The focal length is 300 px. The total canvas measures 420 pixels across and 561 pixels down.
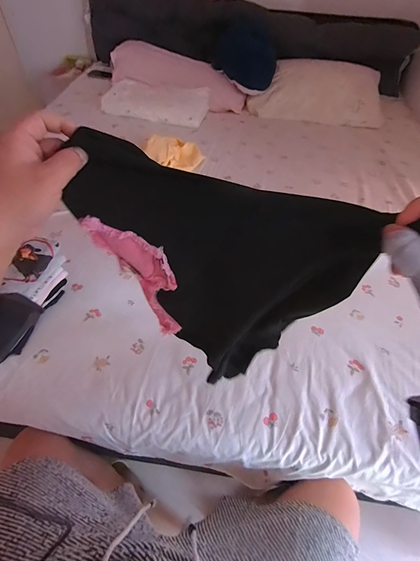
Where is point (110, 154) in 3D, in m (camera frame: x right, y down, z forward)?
(-0.115, -0.145, 0.346)

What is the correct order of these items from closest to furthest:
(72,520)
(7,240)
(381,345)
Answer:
(7,240) → (72,520) → (381,345)

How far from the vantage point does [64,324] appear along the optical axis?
66.9 cm

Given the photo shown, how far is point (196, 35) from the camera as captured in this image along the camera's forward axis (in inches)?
60.95

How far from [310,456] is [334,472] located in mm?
49

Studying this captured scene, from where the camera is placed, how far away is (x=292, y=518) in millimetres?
505

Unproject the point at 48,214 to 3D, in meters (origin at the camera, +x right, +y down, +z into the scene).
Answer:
(-0.153, -0.062, 0.283)

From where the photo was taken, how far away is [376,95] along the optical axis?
1.45m

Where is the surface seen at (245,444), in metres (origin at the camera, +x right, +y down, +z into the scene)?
(0.064, 0.299, 0.548)

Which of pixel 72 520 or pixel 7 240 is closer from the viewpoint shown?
pixel 7 240

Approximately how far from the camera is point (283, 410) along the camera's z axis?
57.7 centimetres

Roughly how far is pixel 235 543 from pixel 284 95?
171.0 centimetres

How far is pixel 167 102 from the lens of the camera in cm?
134.8

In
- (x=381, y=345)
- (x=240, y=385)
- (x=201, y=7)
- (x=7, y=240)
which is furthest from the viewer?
(x=201, y=7)

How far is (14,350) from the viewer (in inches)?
24.16

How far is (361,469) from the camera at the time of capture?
0.53m

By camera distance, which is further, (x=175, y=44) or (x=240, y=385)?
(x=175, y=44)

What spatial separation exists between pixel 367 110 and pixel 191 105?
829mm

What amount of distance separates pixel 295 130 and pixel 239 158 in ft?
1.27

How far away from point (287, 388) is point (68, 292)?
21.65 inches

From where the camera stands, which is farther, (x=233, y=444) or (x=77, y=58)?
(x=77, y=58)

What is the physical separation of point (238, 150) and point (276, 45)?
61.3 centimetres

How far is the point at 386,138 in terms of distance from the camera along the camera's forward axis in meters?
1.36
